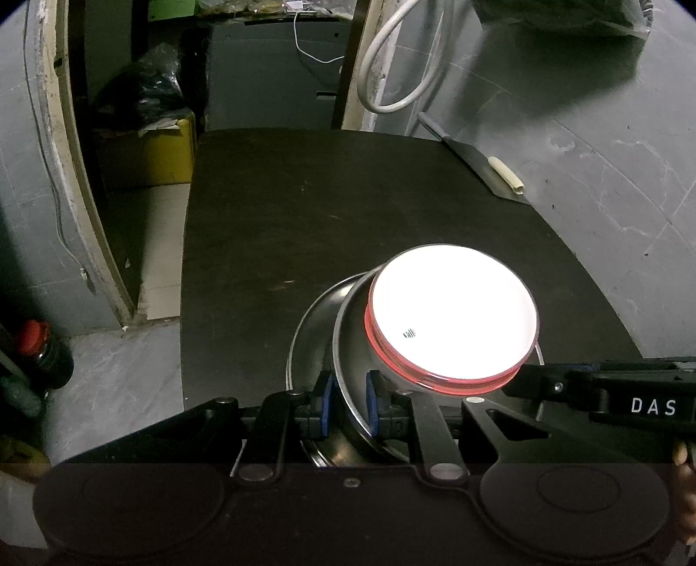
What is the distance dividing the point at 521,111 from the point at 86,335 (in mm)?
1440

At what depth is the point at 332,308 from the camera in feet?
0.690

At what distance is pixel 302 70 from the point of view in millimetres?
877

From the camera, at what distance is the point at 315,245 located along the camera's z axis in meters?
0.290

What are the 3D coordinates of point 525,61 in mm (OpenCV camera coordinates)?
(297, -407, 383)

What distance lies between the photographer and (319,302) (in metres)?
0.209

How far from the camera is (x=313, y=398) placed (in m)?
0.113

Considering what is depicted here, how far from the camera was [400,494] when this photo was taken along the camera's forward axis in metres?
0.050

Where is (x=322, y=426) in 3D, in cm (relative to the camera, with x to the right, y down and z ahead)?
(-1.0, 4.3, 10.4)

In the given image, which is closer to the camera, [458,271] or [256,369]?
[458,271]

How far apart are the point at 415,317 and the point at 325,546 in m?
0.113

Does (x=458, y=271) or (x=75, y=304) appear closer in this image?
(x=458, y=271)

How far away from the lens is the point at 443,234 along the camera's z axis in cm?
34.5

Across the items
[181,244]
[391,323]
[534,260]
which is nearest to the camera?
[391,323]

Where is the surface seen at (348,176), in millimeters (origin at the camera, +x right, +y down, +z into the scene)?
(-4, -151, 381)

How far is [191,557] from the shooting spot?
0.105ft

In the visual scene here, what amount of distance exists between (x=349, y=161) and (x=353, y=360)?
33.8cm

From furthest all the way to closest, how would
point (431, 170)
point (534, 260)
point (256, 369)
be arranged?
point (431, 170) > point (534, 260) > point (256, 369)

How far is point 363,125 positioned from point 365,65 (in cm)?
25.2

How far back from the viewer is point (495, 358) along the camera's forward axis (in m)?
0.130

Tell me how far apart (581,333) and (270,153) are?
44.0 cm

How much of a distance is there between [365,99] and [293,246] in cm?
46.0
